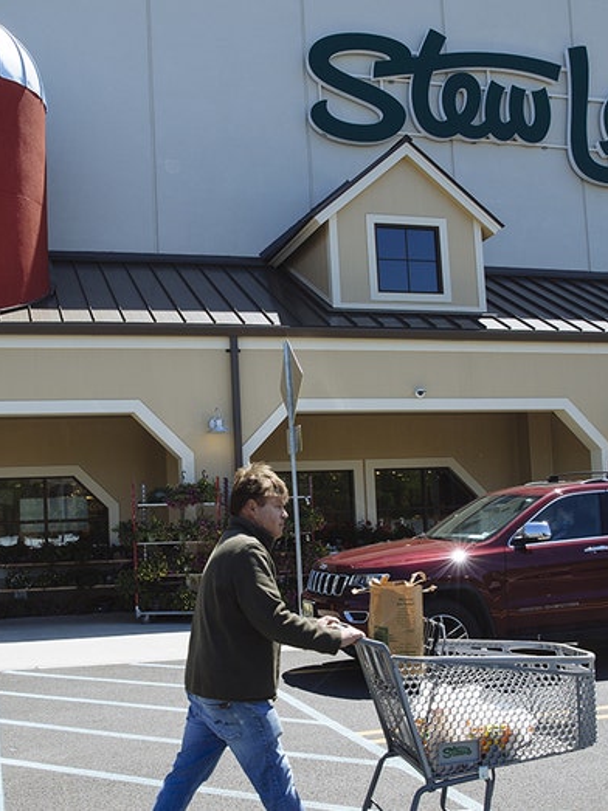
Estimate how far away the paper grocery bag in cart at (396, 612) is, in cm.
459.4
